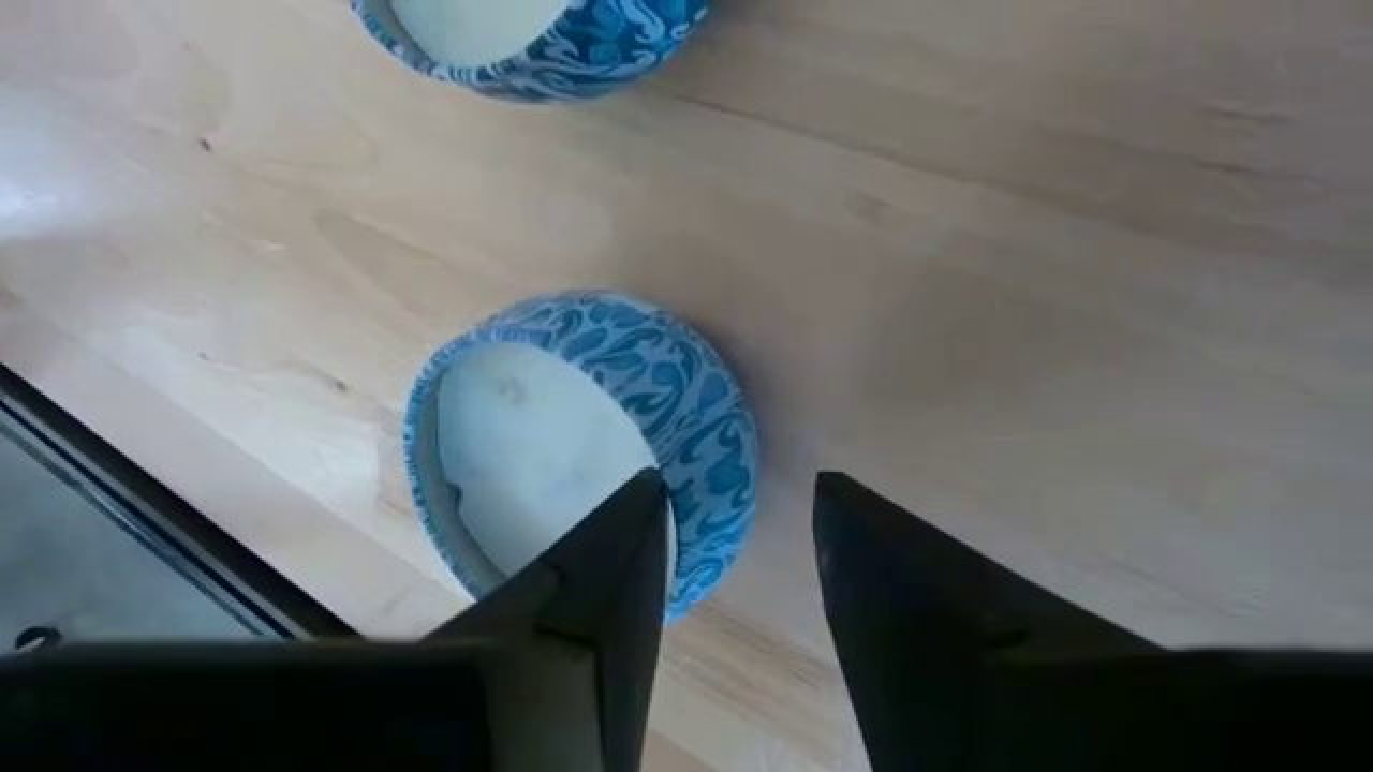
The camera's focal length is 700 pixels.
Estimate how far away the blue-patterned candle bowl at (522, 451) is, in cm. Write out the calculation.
True size ≈ 6.7 cm
Opposite edges: (403, 427), (756, 470)
Size in the image = sqrt((756 - 403)^2 + (470 - 427)^2) = 356 px
Depth = focal length * true size / size in the image = 700 * 6.7 / 356 = 13.2 cm
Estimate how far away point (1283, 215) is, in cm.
8.7
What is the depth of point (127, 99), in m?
0.20
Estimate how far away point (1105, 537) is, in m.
0.11
